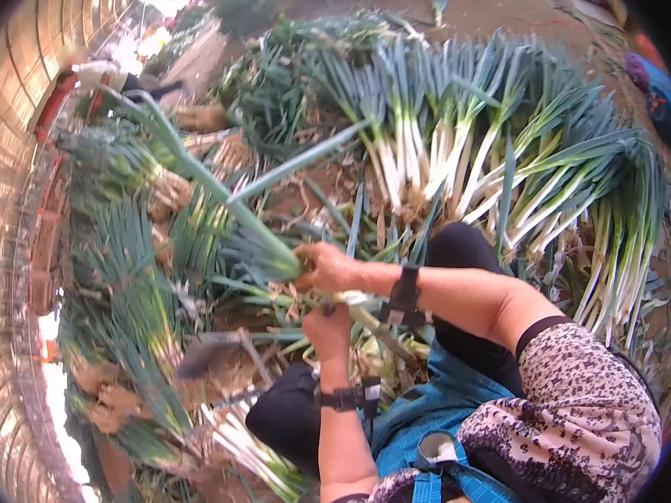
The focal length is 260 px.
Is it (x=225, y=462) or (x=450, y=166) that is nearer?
(x=450, y=166)

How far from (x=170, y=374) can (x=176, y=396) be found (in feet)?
0.433

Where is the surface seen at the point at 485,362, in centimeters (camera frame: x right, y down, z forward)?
(23.0, 16.6, 31.7)

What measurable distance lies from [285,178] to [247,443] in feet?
3.628

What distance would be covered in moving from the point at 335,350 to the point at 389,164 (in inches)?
28.76

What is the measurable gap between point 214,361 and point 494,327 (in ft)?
3.141

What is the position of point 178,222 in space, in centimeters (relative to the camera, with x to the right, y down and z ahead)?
(-75.3, -14.5, 107.8)

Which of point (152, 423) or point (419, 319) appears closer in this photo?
point (419, 319)

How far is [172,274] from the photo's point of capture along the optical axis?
106.4 cm

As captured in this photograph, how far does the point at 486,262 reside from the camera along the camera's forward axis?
0.355 meters

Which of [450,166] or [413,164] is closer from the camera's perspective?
[450,166]

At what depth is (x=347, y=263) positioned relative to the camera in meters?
0.371

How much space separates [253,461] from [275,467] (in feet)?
0.263

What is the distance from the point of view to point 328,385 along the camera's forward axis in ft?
1.110

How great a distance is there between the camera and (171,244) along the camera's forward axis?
3.497ft

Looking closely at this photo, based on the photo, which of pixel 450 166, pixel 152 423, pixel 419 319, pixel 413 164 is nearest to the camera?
pixel 419 319

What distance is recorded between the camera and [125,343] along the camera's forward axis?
2.778 feet

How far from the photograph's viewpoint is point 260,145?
123.3 cm

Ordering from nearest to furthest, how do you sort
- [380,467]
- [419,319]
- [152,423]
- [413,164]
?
[380,467] < [419,319] < [413,164] < [152,423]

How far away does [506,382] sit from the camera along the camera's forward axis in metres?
0.292

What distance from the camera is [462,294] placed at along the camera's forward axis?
0.953ft

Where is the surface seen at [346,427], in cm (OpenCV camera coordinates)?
(1.9, 24.8, 30.3)

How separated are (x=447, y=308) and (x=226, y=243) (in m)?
1.065
